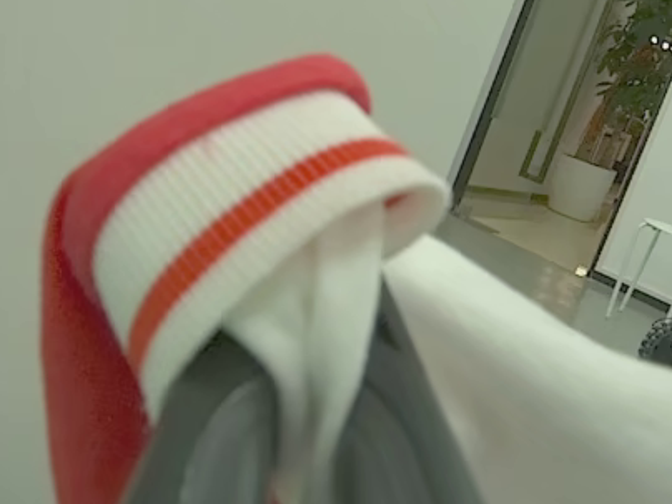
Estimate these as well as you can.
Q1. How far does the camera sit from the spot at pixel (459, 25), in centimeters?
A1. 93.6

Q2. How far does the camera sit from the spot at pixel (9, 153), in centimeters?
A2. 58.4

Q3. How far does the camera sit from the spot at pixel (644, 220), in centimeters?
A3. 365.2

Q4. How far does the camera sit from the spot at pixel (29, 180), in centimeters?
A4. 60.5

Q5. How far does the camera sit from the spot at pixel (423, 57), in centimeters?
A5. 92.7

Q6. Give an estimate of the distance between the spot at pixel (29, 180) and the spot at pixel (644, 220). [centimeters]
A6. 343.3

